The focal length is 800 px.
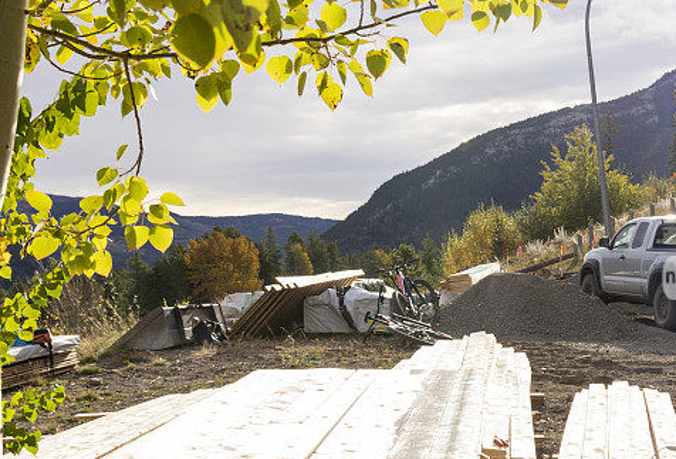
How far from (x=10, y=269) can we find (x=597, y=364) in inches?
395

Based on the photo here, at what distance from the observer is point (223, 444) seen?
457 cm

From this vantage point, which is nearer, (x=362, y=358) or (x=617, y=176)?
(x=362, y=358)

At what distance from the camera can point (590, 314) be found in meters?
17.0

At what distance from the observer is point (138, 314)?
23.8m

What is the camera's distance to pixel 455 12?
2150mm

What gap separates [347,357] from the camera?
1441cm

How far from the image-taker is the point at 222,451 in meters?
4.42

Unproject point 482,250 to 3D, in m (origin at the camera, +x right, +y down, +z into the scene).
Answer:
(6.92, 1.03, 37.95)

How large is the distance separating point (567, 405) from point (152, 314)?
1055 cm

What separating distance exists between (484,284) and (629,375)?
8.76 metres

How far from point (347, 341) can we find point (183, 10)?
50.8ft

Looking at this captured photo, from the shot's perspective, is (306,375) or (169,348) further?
(169,348)

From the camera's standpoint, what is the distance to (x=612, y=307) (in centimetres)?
1835

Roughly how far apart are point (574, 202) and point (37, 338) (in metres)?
29.2

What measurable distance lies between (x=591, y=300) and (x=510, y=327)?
6.45 ft

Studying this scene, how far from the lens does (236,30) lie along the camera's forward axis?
1.39m

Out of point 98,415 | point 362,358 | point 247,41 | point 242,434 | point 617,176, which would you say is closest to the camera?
point 247,41

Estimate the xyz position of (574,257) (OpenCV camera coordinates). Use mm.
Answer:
(8884, 1061, 29408)

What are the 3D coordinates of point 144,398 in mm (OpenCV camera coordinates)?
(-2746, 2417, 11558)

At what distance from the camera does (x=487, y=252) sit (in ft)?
124

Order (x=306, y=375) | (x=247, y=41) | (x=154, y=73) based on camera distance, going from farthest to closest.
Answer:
1. (x=306, y=375)
2. (x=154, y=73)
3. (x=247, y=41)

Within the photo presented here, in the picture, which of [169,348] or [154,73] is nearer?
[154,73]
